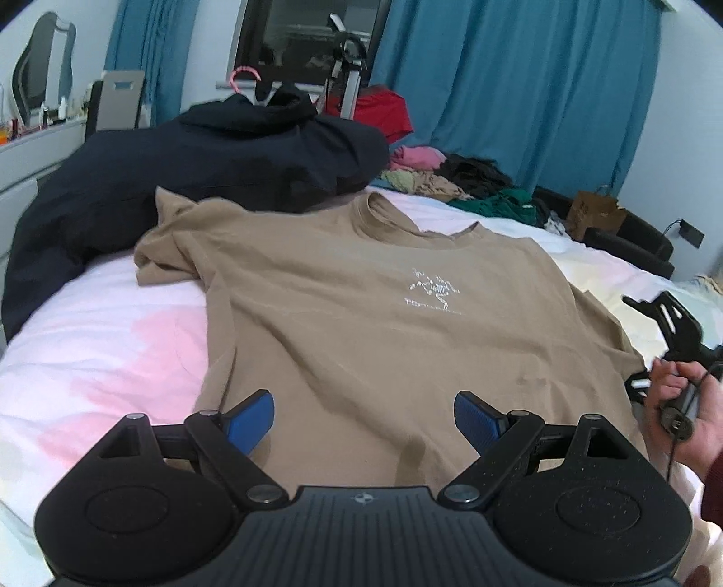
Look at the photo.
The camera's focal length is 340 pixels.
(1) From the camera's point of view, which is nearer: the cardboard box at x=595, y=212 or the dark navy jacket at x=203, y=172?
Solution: The dark navy jacket, I think.
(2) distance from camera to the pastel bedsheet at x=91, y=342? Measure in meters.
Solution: That's 0.208 m.
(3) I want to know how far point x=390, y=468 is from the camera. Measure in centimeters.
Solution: It's 18.1 cm away.
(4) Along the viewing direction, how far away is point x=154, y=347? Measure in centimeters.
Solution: Point x=154, y=347 sits about 22.8 cm away.
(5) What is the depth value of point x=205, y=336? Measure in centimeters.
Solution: About 25.1 cm from the camera.
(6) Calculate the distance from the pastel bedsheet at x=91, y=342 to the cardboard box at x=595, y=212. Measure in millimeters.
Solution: 1985 mm
